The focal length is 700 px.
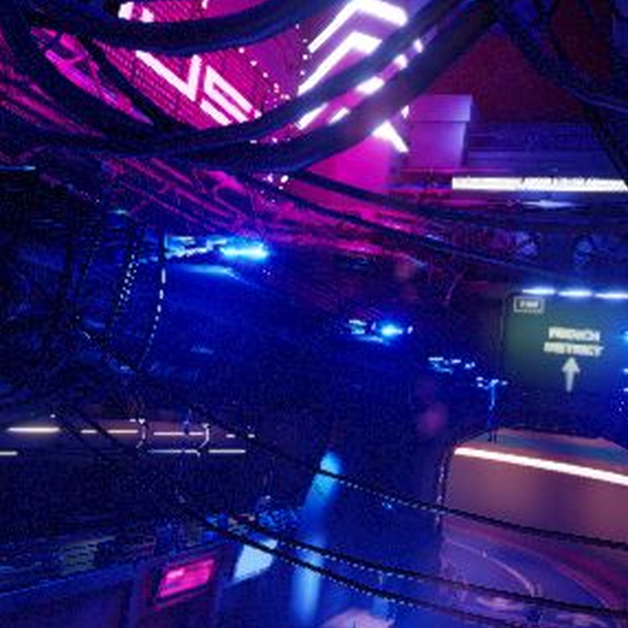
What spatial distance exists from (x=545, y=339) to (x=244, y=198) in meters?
17.2

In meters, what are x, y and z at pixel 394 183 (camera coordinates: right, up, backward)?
(5.37, 8.29, -44.61)

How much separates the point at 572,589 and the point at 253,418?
26868 mm

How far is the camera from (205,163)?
4.91 m

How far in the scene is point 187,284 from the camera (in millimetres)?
13580

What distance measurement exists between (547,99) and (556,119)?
5.50 ft

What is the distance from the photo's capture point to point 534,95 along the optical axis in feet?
161

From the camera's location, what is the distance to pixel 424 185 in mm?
43690

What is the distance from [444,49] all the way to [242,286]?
890 centimetres

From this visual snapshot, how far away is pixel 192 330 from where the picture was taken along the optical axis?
15253 mm

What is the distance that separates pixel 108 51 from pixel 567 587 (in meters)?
44.8

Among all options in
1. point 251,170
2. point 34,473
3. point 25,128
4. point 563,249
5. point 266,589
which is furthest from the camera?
point 563,249

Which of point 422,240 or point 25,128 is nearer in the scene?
point 422,240

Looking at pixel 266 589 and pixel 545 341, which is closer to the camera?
pixel 266 589

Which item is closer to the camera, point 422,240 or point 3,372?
point 422,240

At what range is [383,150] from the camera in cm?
4346

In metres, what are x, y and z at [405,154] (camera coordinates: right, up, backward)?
(6.28, 10.47, -46.18)

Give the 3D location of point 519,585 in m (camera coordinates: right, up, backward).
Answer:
(14.88, -19.45, -48.20)

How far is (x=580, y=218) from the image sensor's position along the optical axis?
40291 millimetres

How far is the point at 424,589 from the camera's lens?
36.1 metres

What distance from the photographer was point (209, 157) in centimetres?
487

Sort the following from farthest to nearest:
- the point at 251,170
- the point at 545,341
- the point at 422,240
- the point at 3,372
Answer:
the point at 545,341, the point at 3,372, the point at 251,170, the point at 422,240

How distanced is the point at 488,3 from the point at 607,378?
112 ft
